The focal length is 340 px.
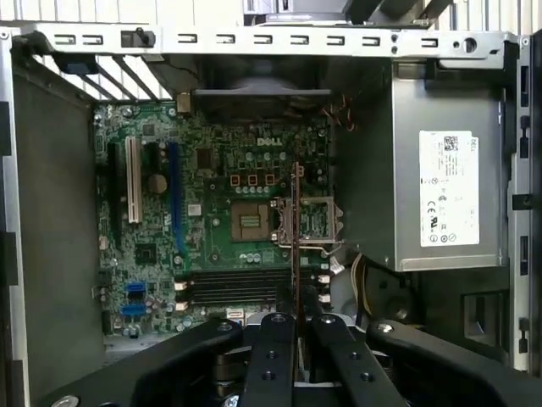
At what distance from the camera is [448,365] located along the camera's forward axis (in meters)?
0.089

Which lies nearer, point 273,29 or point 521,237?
point 273,29

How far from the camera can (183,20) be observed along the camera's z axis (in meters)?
0.359

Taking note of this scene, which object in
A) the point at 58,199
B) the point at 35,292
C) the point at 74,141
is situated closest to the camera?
the point at 35,292

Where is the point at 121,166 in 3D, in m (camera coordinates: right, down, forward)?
(-0.153, -0.042, 0.340)

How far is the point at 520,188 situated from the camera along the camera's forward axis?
22.1 centimetres

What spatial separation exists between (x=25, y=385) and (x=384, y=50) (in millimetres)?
298

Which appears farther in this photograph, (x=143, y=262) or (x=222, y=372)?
(x=143, y=262)

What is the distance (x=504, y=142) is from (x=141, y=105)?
323mm

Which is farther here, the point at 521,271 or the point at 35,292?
the point at 35,292

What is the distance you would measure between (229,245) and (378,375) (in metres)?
0.286

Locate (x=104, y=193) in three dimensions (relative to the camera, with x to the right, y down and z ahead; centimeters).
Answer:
(-17.3, -1.4, 34.4)

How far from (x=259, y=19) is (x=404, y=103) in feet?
0.509

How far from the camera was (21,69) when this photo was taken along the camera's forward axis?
0.236 meters

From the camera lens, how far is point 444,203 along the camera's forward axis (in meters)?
0.227

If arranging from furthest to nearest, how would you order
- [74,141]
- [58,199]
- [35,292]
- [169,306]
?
[169,306]
[74,141]
[58,199]
[35,292]

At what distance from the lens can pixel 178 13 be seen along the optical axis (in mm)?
358

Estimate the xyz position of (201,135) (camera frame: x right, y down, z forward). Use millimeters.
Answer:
(-73, -76, 350)

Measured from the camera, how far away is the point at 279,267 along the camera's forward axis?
36.0 centimetres

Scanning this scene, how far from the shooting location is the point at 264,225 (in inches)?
14.01

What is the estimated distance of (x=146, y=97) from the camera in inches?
13.20

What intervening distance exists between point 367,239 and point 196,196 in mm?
180

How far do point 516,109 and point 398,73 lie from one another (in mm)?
82
